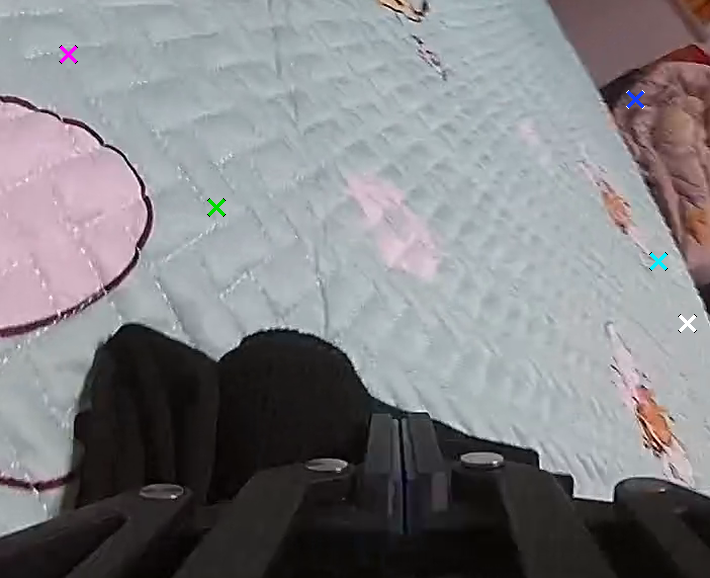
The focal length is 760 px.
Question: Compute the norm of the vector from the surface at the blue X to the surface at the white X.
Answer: Somewhere around 102.3 cm.

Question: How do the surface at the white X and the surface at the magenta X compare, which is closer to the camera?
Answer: I'd say the surface at the magenta X.

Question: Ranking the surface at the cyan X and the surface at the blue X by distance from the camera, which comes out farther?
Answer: The surface at the blue X, by depth.

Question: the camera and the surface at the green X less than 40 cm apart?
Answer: yes

